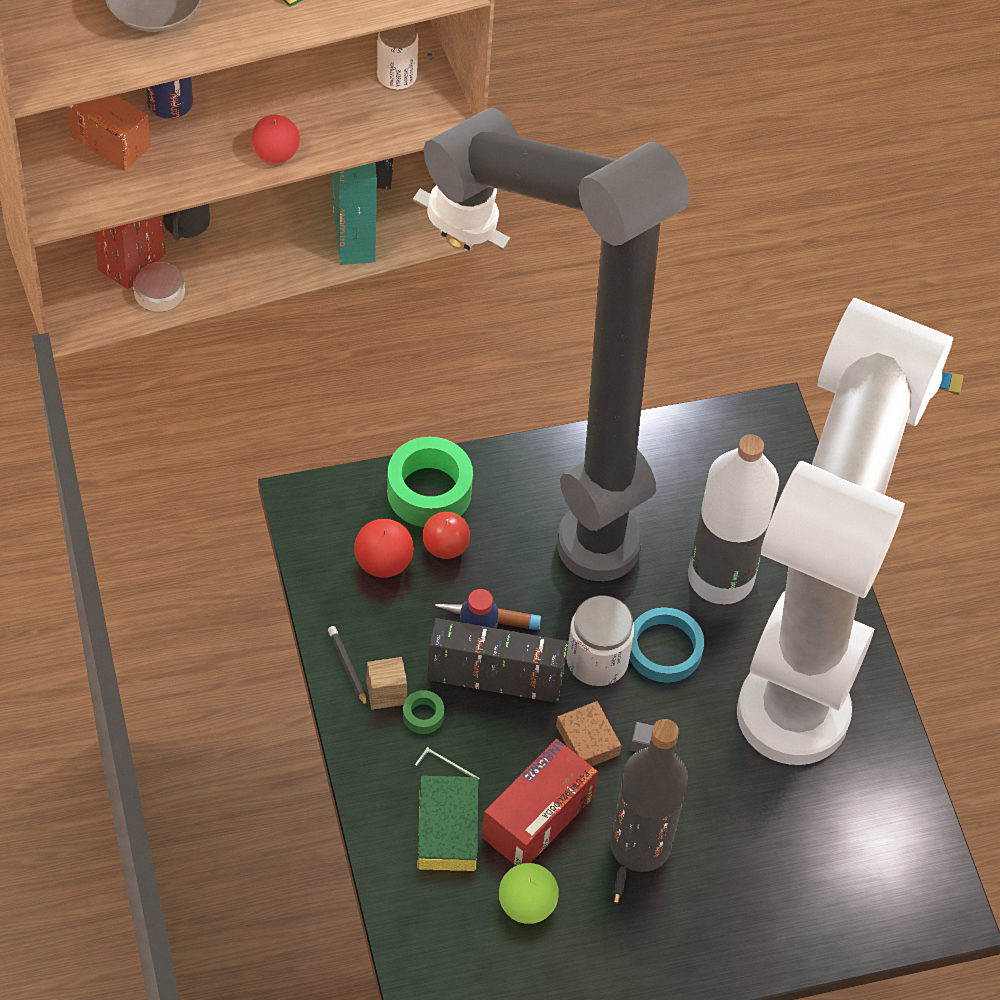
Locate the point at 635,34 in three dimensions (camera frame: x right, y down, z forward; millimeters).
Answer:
(247, -849, 4956)

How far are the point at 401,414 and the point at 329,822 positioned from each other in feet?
2.459

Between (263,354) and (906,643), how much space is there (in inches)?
45.81

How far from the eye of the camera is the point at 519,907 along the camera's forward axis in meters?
3.241

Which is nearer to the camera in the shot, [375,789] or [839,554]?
[839,554]

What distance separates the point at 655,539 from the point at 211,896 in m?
0.925

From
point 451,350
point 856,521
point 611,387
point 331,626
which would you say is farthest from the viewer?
point 451,350

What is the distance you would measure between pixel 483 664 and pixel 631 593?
25.4cm

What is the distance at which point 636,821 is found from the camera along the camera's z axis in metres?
3.223

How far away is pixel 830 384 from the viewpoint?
9.974 feet

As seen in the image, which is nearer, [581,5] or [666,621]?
[666,621]

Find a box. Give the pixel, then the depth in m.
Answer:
(496, 660), 3.386 m

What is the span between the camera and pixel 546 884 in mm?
3249

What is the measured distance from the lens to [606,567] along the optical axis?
3.523 m

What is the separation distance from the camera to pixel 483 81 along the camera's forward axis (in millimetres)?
4312

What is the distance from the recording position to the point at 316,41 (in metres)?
4.088

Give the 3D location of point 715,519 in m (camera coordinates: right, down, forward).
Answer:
(0.269, 0.024, 3.390)

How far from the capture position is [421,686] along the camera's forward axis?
345.5 cm
